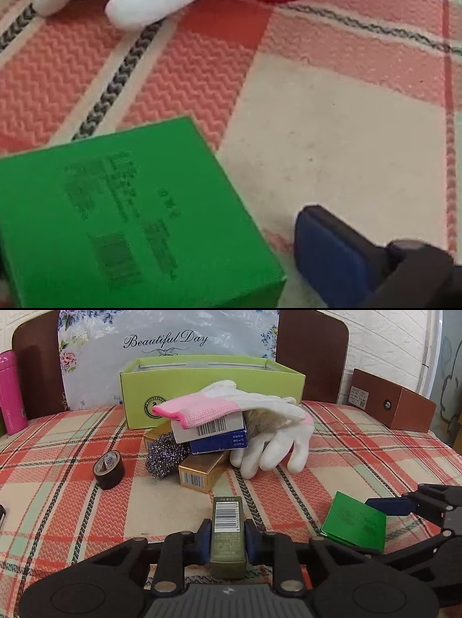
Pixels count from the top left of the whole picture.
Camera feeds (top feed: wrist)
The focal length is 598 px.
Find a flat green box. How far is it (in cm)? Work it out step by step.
Location: (132, 237)
Opposite edges: (5, 276), (249, 212)
Span in the image = √((249 - 5)² + (276 - 212)²) = 252 px
Real span ≈ 5.4 cm
Depth = focal length × real span / span in the image = 598 × 5.4 / 252 = 12.8 cm
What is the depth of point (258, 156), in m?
0.184
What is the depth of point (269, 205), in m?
0.168
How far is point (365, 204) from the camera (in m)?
0.168
